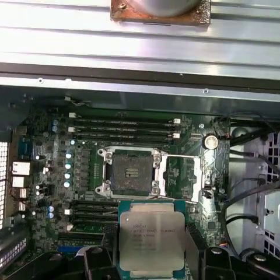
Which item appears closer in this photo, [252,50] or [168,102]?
[168,102]

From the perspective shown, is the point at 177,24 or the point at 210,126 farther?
the point at 177,24

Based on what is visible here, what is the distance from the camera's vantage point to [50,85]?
0.191 m

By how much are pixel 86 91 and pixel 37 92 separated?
0.219 feet

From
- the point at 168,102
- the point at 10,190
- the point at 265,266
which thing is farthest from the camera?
the point at 10,190

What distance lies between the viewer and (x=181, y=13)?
1.172 feet

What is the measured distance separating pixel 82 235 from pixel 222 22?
395mm

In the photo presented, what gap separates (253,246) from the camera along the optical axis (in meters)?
0.355

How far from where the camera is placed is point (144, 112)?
1.117 ft

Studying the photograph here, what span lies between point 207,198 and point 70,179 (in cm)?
20.2

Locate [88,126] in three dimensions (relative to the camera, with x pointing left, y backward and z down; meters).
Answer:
(0.075, -0.335, -0.020)

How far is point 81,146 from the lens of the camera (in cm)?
33.6

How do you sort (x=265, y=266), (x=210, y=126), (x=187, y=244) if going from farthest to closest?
(x=210, y=126)
(x=187, y=244)
(x=265, y=266)

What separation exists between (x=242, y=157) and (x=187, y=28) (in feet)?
0.730

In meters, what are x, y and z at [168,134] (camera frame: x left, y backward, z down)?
(-0.041, -0.338, -0.008)

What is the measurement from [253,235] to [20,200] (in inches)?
13.81

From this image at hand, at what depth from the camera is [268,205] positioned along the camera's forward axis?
0.858 feet

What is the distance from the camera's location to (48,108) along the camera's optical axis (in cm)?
33.5

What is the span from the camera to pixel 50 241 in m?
0.331

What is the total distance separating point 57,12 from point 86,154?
23.0 cm

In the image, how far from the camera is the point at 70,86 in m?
0.191

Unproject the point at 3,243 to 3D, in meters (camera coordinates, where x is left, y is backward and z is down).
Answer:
(0.164, -0.273, 0.125)

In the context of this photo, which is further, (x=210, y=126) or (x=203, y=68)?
(x=203, y=68)
